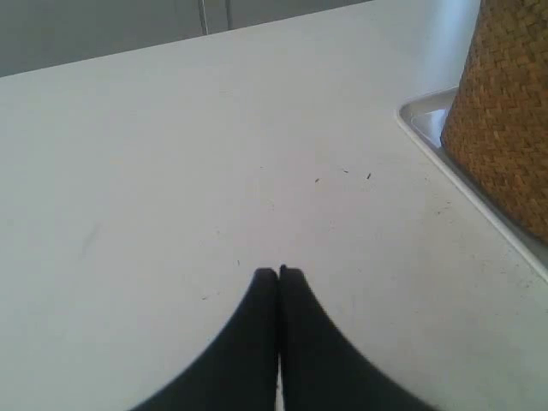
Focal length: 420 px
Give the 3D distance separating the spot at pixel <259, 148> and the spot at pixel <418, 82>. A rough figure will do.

Straight line: 0.22 meters.

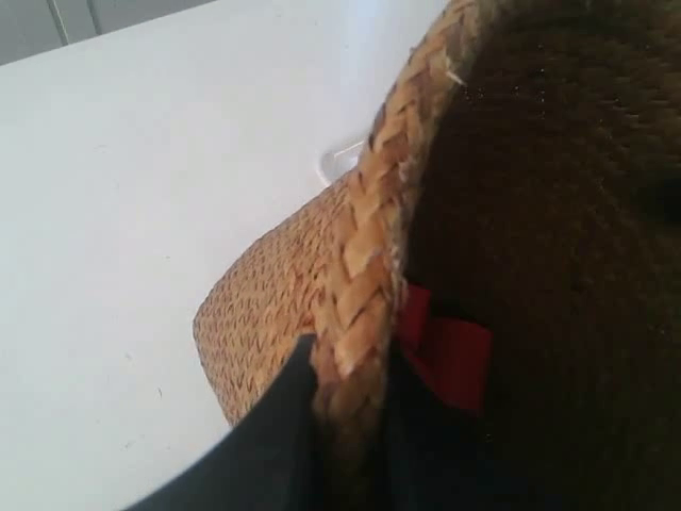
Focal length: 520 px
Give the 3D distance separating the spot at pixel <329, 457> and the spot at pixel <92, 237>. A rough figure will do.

Straight line: 0.44 meters.

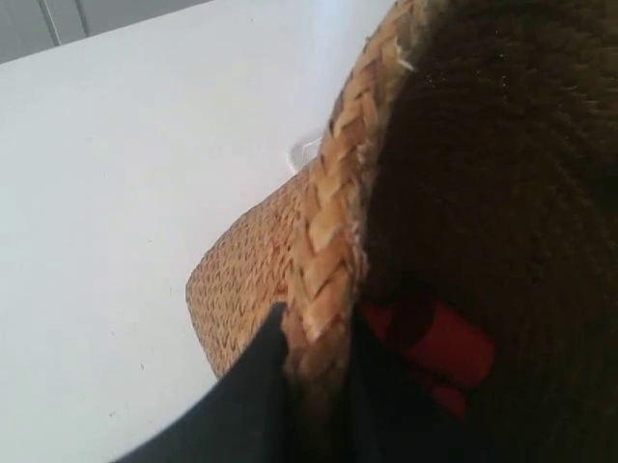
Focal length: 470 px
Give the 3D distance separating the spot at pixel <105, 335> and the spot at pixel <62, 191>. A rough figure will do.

Straight line: 0.16 meters.

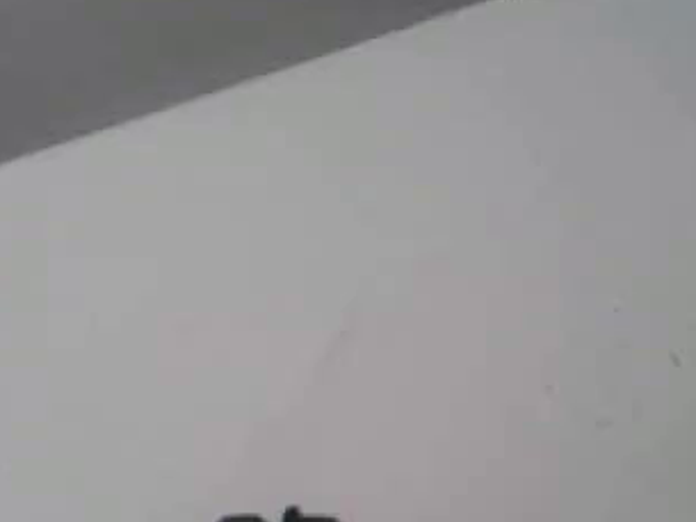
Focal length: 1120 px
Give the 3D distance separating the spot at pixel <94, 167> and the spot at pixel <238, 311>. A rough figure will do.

Straight line: 0.24 meters.

